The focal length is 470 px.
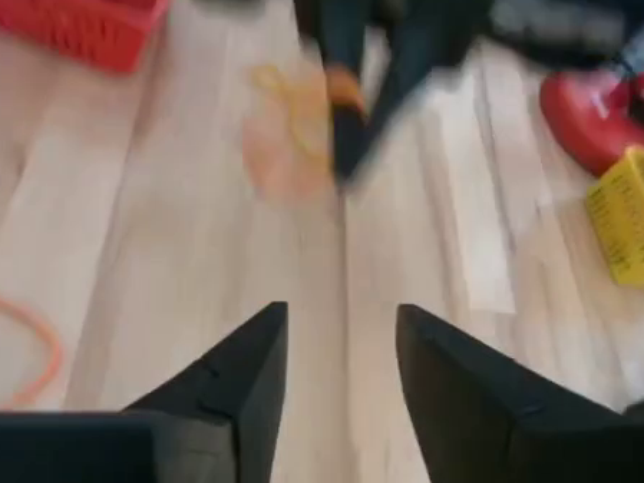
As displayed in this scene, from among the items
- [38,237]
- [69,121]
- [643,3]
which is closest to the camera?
[643,3]

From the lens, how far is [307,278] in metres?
0.272

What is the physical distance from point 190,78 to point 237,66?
0.038 metres

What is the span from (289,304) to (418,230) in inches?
4.58

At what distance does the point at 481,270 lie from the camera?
1.099ft

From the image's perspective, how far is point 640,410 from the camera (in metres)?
0.310

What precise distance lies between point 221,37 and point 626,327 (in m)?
0.382

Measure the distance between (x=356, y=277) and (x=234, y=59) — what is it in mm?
176

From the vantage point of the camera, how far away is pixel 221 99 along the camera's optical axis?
0.999 feet

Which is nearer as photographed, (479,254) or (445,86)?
(479,254)

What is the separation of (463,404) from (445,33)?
0.458 ft

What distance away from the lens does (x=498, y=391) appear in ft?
0.215

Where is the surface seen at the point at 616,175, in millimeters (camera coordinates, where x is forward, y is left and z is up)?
(395, -246, 55)

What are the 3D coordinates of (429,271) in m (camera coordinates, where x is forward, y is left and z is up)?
(0.314, -0.072, -0.020)

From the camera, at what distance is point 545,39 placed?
7.47 inches

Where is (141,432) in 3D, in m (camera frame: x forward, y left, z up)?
(0.034, 0.013, -0.014)

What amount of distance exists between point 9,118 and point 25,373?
0.444ft

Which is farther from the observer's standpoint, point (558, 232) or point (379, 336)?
point (558, 232)

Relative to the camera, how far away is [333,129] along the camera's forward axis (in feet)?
0.526

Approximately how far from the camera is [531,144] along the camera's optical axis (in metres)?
0.437

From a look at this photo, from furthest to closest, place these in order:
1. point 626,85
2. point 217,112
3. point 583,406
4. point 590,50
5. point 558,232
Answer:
1. point 626,85
2. point 558,232
3. point 217,112
4. point 590,50
5. point 583,406

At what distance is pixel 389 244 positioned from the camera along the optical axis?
0.310m

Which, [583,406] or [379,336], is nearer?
[583,406]
